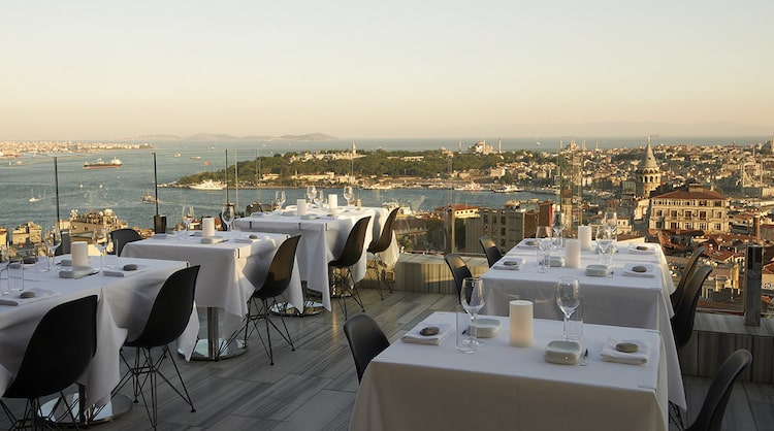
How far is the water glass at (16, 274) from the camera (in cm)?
458.4
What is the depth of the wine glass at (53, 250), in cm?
512.1
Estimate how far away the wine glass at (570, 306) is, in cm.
314.3
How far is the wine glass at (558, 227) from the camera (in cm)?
627.7
